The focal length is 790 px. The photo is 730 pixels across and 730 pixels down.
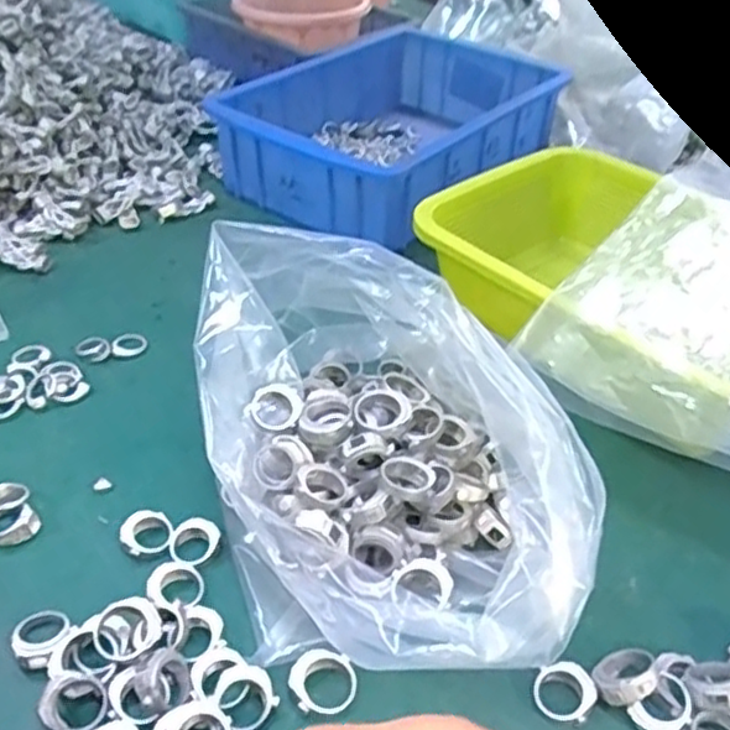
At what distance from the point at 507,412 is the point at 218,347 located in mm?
157

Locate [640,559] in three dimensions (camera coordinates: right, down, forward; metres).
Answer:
(0.143, 0.101, 0.409)

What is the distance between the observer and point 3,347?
526 mm

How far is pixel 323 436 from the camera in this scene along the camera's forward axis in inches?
15.34

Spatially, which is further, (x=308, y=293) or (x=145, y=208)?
(x=145, y=208)

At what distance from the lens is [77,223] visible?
25.56 inches

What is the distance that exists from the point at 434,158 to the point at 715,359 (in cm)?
28.0

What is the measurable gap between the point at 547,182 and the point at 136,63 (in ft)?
1.49

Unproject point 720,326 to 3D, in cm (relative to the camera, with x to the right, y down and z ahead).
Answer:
(20.1, -2.2, 44.6)

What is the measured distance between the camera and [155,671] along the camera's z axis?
0.33 m

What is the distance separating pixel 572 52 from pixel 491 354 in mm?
548

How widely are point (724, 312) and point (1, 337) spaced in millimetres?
462

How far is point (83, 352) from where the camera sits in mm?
522

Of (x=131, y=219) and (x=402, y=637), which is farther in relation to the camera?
(x=131, y=219)

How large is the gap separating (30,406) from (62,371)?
32 millimetres

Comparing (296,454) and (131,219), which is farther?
(131,219)

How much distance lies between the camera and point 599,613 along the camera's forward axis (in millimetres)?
383

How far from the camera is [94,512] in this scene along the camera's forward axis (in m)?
0.42

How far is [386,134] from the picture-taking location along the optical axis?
0.80m

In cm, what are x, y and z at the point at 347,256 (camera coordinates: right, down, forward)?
(-0.9, -5.2, 38.2)

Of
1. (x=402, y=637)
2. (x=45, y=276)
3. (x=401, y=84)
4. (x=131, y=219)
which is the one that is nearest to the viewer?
(x=402, y=637)

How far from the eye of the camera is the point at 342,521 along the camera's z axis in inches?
14.72

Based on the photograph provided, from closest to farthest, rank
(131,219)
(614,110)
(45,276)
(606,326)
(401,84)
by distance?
1. (606,326)
2. (45,276)
3. (131,219)
4. (614,110)
5. (401,84)
